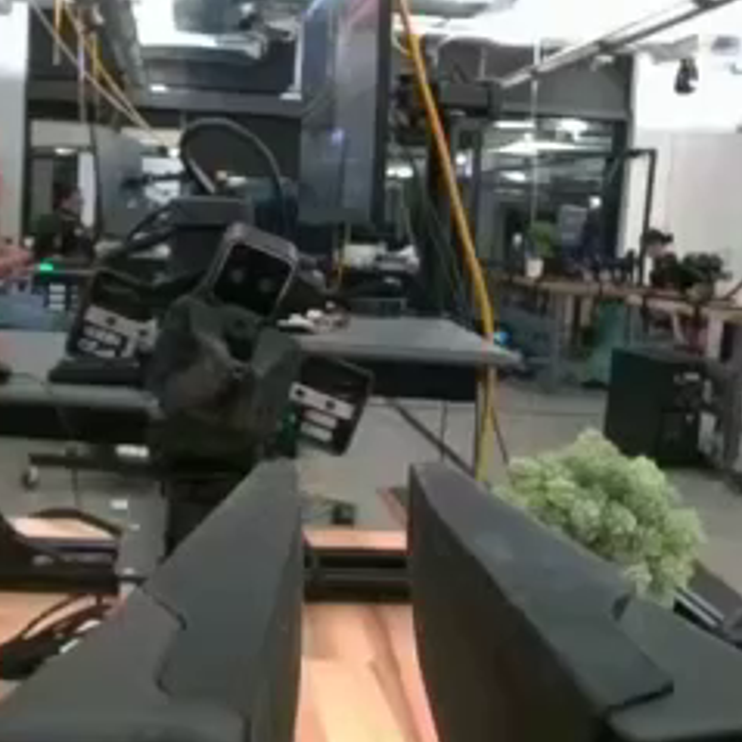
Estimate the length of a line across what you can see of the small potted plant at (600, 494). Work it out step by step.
Real span ≈ 11.9 cm
Opposite edges: (542, 454), (695, 561)
Apparent span = √((695 − 542)² + (561 − 454)²) = 187 px
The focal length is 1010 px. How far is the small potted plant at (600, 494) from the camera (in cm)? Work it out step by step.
Depth = focal length × real span ÷ apparent span = 1010 × 11.9 ÷ 187 = 64.3 cm
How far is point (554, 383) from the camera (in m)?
5.662
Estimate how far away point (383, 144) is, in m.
1.196
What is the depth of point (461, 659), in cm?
8.3
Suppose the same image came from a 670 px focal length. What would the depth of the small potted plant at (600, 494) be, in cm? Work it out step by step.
Depth = focal length × real span ÷ apparent span = 670 × 11.9 ÷ 187 = 42.6 cm
